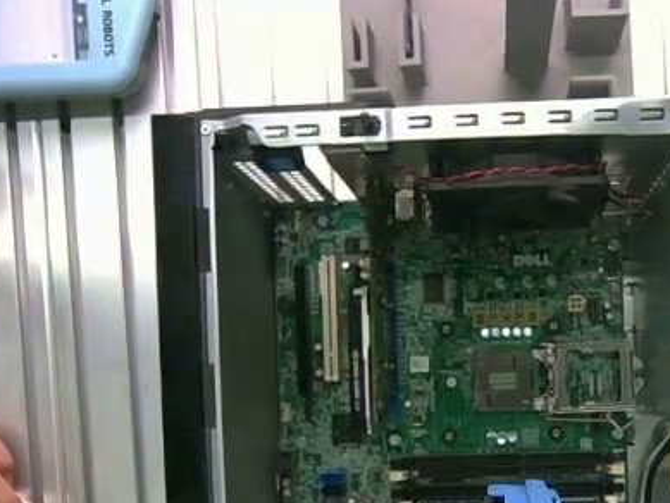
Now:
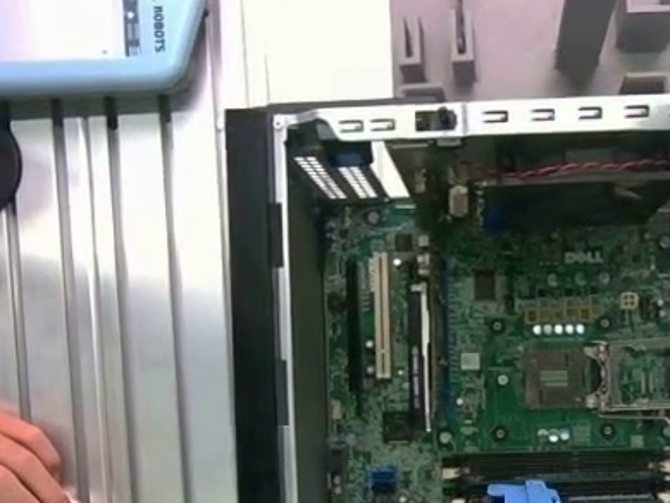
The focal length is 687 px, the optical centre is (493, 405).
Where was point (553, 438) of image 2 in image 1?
[501, 440]
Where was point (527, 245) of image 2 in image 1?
[475, 248]
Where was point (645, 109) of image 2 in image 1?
[567, 114]
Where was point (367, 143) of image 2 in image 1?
[297, 148]
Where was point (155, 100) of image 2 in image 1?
[109, 104]
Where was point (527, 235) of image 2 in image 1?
[476, 238]
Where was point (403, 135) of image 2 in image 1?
[328, 140]
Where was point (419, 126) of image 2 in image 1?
[344, 131]
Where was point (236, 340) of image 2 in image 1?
[163, 344]
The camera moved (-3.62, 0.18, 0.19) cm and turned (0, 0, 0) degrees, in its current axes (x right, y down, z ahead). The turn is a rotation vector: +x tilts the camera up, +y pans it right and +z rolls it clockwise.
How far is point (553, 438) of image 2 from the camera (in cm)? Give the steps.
Match in image 1: (501, 440)
Lens distortion: small
Without the rotation = (501, 440) rotated by (0, 0, 0) degrees = (501, 440)
Shift in x = 501 - 553 = -52 px
Pixels from centre = 501 - 493 = 8 px
Depth = (focal length * move right - pixels from centre * move ahead) / shift = (687 * (-3.62) - 8 * 0.19) / (-52) = (-2486.94 - 1.52) / (-52) = -2488.46 / (-52) = 47.9 cm
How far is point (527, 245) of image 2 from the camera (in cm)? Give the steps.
Match in image 1: (475, 248)
Lens distortion: small
Without the rotation = (475, 248) rotated by (0, 0, 0) degrees = (475, 248)
Shift in x = 475 - 527 = -52 px
Pixels from centre = 475 - 493 = -18 px
Depth = (focal length * move right - pixels from centre * move ahead) / shift = (687 * (-3.62) - (-18) * 0.19) / (-52) = (-2486.94 - (-3.42)) / (-52) = -2483.52 / (-52) = 47.8 cm
